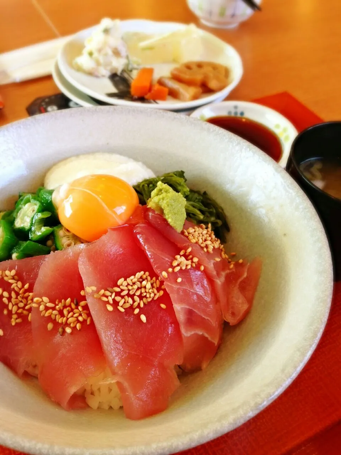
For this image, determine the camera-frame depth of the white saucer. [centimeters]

38.9

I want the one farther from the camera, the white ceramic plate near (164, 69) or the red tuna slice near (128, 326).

white ceramic plate

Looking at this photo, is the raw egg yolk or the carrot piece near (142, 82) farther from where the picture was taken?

carrot piece

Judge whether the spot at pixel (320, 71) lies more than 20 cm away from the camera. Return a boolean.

true

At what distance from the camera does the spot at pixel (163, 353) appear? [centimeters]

26.1

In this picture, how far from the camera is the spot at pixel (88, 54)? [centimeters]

42.6

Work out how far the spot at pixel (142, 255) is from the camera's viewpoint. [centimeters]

27.8

